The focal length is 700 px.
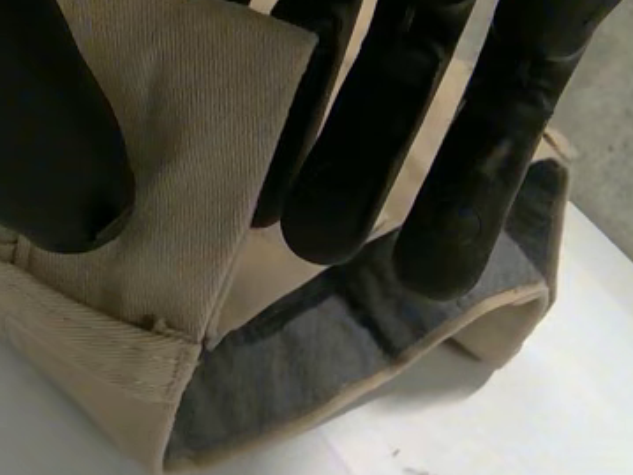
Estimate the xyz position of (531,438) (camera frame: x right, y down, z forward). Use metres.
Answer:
(0.082, 0.078, 0.275)

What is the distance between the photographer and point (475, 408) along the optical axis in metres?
0.264

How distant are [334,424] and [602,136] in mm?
551

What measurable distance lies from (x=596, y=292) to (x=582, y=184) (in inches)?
8.36

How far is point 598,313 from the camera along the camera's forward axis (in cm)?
45.8

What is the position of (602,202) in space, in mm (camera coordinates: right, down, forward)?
(259, -31, 676)

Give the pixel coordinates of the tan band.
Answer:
(178,108)

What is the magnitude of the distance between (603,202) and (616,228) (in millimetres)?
27

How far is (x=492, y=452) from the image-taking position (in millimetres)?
248

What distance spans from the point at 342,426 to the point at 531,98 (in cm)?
12.0

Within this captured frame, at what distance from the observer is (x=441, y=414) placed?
24.6 cm

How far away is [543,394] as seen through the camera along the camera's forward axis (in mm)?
312

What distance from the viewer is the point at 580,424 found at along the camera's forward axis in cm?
31.3

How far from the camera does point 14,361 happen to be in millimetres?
146

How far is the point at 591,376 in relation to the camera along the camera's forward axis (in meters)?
0.363
